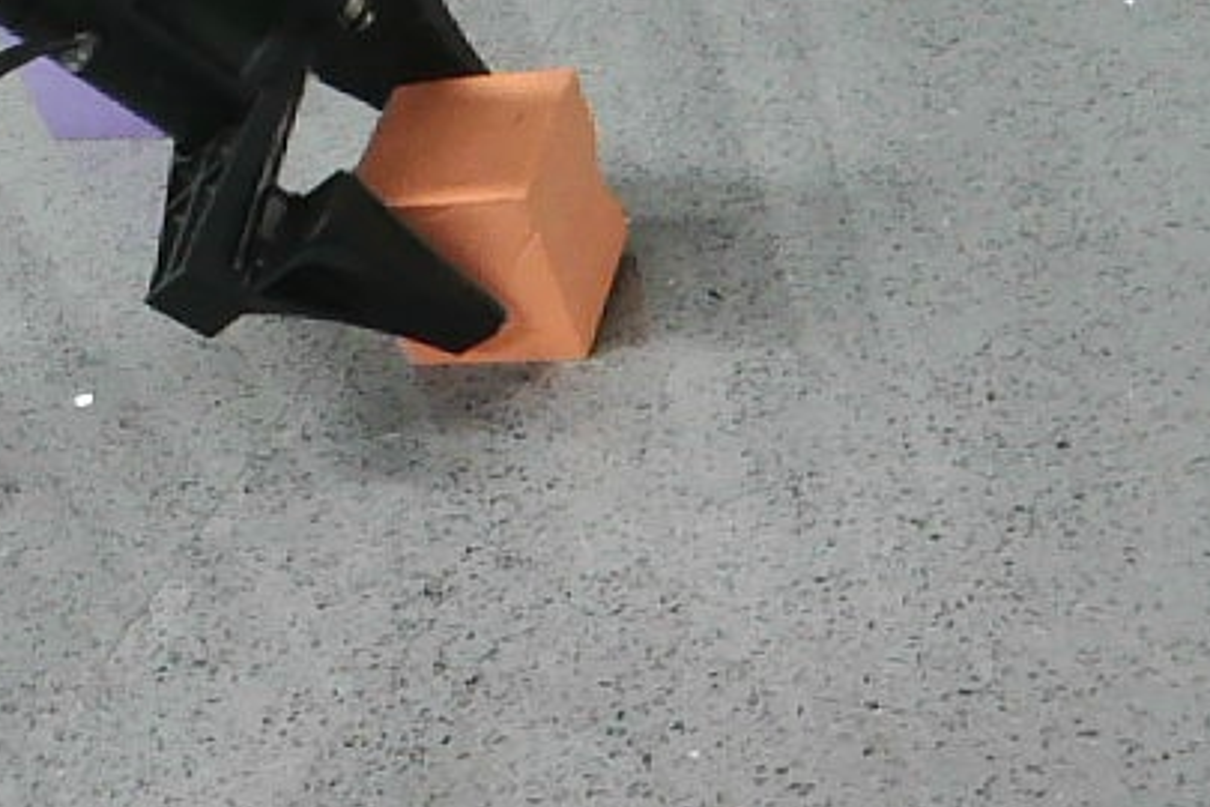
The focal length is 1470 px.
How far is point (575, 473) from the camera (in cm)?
41.1
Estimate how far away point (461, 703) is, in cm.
36.1
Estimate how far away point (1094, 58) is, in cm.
49.8
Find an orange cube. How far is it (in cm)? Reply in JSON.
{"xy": [479, 162], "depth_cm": 41.5}
